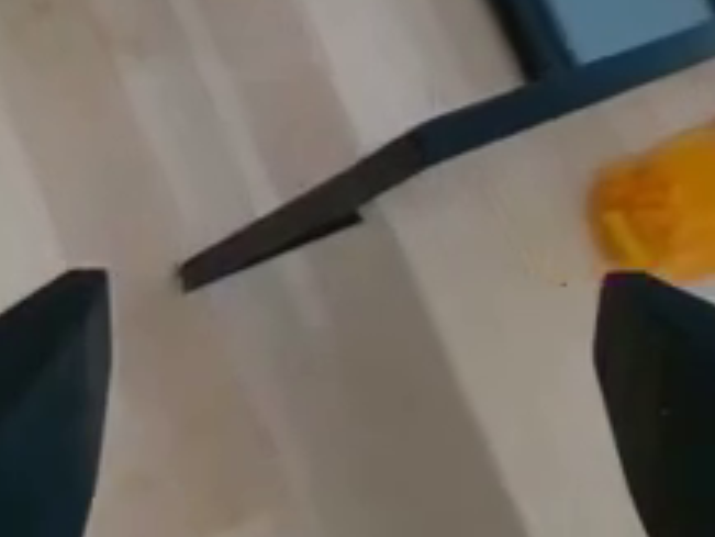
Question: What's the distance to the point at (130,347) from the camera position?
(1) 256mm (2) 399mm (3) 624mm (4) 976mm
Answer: (2)

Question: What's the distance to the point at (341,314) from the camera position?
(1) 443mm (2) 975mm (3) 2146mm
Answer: (1)

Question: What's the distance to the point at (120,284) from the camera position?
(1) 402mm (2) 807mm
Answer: (1)

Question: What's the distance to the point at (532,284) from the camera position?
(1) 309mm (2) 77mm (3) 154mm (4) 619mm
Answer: (1)

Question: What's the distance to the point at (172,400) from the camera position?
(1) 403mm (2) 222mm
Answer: (1)

